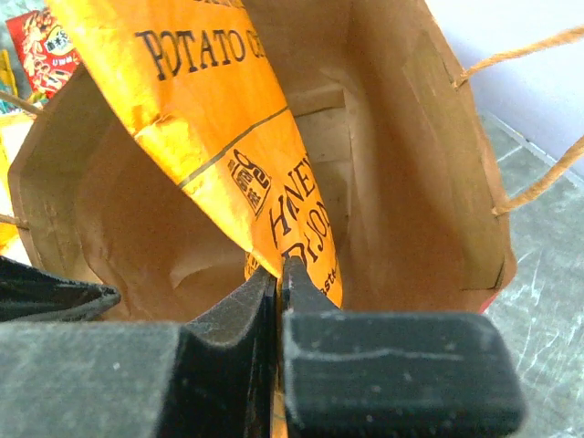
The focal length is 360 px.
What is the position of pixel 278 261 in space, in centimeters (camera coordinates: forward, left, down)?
(12.5, 0.7, 1.6)

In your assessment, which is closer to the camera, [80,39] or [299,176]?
[80,39]

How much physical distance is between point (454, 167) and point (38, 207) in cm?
24.2

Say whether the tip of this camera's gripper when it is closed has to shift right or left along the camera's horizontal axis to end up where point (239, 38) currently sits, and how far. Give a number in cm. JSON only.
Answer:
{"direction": "left", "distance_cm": 2.1}

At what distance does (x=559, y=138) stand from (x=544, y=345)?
247mm

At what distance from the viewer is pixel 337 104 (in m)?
0.332

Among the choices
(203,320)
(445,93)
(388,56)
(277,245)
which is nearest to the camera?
(203,320)

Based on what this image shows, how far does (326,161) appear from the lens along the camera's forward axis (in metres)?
0.354

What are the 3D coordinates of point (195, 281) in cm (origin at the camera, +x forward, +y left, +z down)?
(29.2, 8.4, 5.3)

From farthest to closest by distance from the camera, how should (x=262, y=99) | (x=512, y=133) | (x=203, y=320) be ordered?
(x=512, y=133)
(x=262, y=99)
(x=203, y=320)

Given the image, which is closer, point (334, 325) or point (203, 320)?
point (334, 325)

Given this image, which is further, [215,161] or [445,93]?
[445,93]

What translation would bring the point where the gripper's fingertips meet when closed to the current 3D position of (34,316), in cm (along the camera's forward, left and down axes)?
(0.8, 11.5, 2.8)

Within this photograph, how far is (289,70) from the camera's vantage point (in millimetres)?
290

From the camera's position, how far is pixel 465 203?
209mm

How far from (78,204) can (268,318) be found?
0.641 feet

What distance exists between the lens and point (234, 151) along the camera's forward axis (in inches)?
4.65

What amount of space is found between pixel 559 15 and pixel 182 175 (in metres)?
0.375

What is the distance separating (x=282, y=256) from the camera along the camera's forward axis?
0.426 ft

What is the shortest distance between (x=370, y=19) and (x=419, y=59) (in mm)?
49

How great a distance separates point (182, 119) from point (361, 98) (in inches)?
9.42

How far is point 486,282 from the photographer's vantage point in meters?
0.195

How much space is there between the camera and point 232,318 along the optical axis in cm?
8.0

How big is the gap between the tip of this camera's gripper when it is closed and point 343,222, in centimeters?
21.9

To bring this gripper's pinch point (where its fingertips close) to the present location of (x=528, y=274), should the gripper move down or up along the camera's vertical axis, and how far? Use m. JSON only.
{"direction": "down", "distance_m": 0.053}

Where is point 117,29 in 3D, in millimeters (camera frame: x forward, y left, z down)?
(91, 47, -48)

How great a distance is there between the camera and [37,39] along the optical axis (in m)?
0.456
